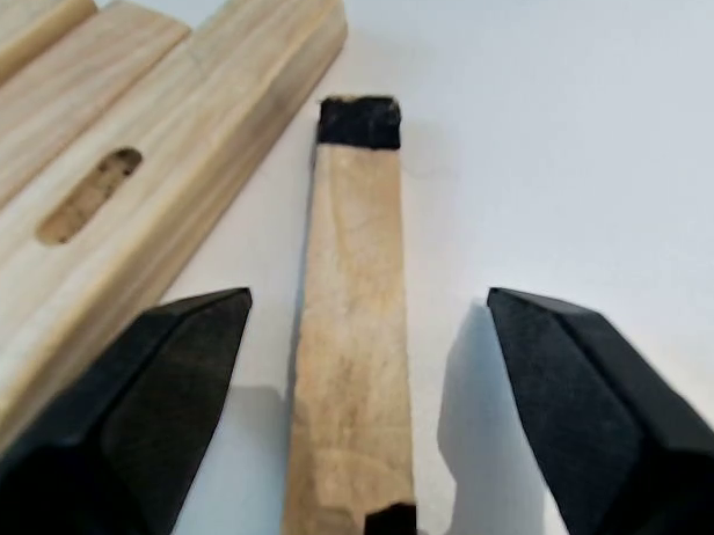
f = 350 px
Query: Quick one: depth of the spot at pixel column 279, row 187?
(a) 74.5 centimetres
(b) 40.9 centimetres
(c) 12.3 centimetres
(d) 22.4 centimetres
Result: (c)
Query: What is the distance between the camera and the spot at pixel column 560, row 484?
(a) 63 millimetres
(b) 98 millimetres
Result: (a)
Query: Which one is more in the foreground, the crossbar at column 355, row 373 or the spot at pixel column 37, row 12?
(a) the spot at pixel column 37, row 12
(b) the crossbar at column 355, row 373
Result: (b)
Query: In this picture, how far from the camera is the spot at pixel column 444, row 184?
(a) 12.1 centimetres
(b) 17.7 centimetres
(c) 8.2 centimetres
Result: (a)
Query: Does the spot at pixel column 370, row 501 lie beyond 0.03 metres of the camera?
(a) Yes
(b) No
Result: (a)
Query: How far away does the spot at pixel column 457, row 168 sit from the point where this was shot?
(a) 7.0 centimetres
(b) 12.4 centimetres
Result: (b)
